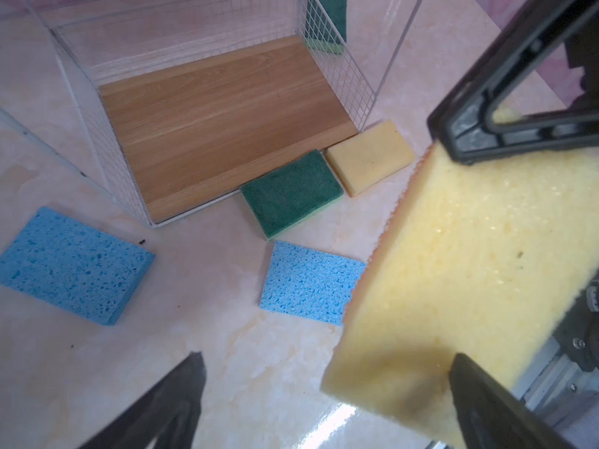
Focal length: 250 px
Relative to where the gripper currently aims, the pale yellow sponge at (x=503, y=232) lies 6.3 centimeters right and 4.5 centimeters up.
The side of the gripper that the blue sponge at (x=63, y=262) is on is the left.
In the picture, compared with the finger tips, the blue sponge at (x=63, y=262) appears higher.
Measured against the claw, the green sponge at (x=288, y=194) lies left.
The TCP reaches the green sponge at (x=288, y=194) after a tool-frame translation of 4.8 centimeters left, 2.3 centimeters down and 23.4 centimeters forward.
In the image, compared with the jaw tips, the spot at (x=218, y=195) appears higher.
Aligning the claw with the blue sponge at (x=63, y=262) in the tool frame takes 26.2 centimeters left and 5.8 centimeters down.
